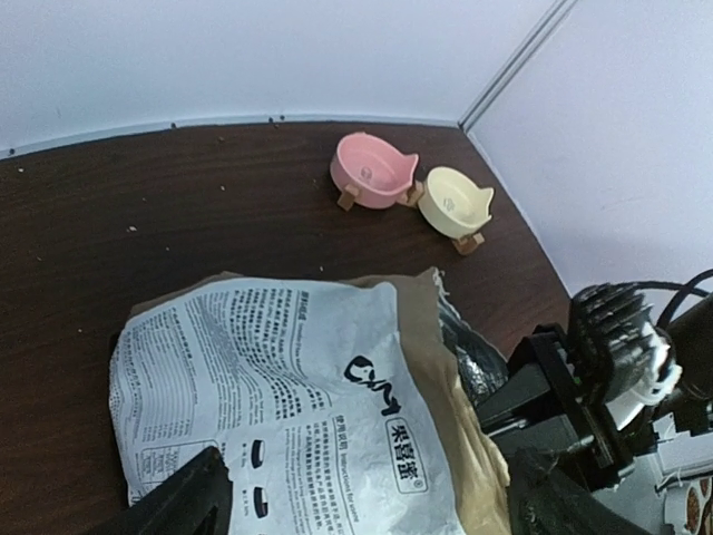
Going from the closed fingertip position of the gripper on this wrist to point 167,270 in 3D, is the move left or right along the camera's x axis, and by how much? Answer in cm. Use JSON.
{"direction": "left", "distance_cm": 23.3}

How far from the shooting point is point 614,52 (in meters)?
0.554

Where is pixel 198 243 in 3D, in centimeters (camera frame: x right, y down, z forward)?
(-20.7, -4.3, 43.1)

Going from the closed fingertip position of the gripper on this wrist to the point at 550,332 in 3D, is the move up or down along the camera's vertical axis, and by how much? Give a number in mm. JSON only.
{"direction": "up", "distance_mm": 22}

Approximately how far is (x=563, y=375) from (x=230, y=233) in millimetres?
410

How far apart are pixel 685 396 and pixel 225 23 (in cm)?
63.2

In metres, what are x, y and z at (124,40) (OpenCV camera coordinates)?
(-0.319, -0.313, 0.355)

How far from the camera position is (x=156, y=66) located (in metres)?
0.418

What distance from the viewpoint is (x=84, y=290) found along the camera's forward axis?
1.113ft

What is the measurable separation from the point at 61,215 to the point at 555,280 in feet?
2.836

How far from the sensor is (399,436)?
17.6 cm

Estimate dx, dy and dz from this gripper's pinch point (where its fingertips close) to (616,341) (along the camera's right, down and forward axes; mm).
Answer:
(85, -31, 15)

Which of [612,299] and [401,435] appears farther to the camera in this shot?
[401,435]

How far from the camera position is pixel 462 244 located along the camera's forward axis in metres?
0.610

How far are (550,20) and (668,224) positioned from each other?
1.644 feet

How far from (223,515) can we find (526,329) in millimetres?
611

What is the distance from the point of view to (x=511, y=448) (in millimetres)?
157

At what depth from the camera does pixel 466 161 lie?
78.7 cm

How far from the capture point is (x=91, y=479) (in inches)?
10.22

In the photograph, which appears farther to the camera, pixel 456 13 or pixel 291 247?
pixel 456 13

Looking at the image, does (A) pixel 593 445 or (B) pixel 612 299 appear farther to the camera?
(A) pixel 593 445

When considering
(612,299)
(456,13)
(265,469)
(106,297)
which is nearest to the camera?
(612,299)

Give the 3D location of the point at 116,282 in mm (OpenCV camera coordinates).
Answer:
(-284, 5, 362)

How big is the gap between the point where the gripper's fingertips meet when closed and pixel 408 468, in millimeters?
85

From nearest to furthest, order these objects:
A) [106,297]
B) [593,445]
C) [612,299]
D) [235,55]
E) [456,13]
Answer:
[612,299] → [593,445] → [106,297] → [235,55] → [456,13]

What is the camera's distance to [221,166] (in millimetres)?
501

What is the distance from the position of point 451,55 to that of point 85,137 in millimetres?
686
